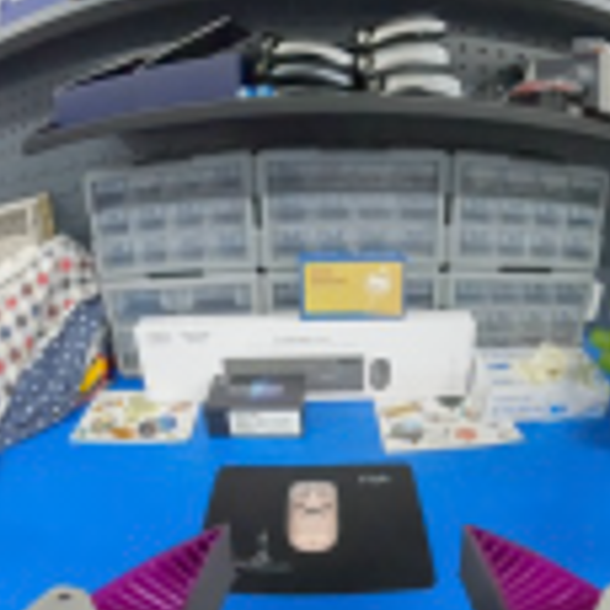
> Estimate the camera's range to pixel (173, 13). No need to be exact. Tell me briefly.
From the viewpoint of this photo, pixel (173, 13) is 732mm away.
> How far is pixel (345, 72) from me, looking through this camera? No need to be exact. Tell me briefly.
From where the picture was taken, pixel (345, 72) is about 593mm away.
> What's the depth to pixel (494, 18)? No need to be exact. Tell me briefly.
Pixel (494, 18) has a depth from the camera of 701mm.
